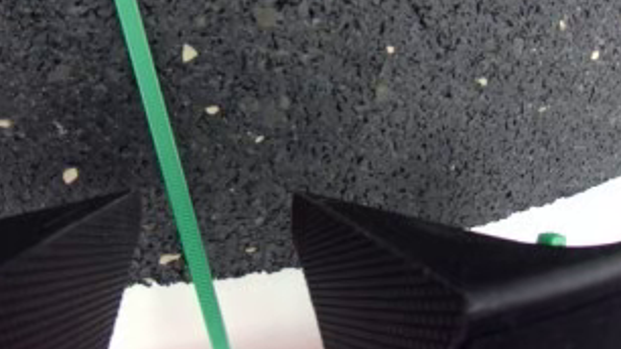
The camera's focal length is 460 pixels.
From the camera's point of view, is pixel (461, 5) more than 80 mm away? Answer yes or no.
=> Yes
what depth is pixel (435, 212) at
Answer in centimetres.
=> Pixel (435, 212) sits about 15.5 cm away.
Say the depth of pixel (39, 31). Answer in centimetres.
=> Approximately 9.6 cm.
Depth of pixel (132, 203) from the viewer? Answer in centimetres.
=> Somewhere near 11.4 cm.
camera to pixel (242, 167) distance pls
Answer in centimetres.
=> 12.7 cm, roughly.
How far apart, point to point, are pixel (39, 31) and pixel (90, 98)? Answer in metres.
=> My estimate is 0.022 m.
